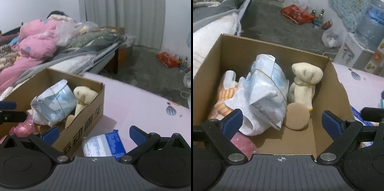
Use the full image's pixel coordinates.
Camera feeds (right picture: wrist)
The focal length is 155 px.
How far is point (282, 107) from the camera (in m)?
0.24
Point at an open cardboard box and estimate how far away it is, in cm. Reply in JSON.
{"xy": [335, 84], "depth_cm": 26.0}
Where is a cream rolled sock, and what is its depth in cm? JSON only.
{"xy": [304, 80], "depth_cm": 28.0}
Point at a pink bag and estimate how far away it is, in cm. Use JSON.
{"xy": [242, 144], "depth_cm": 19.1}
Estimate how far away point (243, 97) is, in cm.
23.5
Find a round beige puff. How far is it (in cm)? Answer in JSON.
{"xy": [298, 115], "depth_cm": 27.3}
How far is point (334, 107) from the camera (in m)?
0.24
